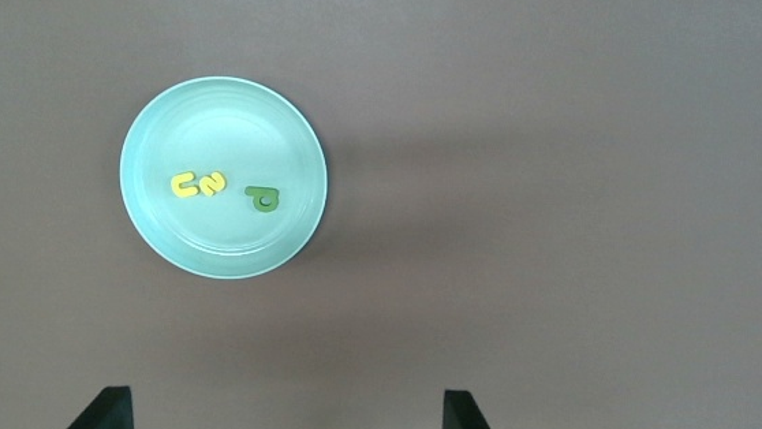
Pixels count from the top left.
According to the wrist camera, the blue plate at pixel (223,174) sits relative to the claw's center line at 2.1 inches up.
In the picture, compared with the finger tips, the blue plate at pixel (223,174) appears higher.
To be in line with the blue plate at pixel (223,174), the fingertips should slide 3.6 inches to the left.
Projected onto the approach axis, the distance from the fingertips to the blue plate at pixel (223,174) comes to 14.7 inches.
